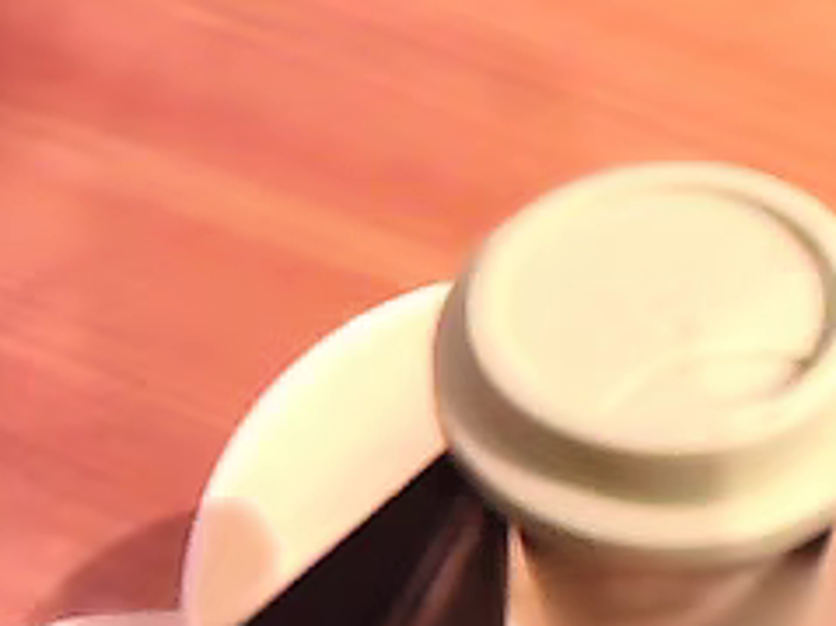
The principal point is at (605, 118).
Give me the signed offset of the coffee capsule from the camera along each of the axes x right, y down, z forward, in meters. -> [0.005, 0.018, 0.111]
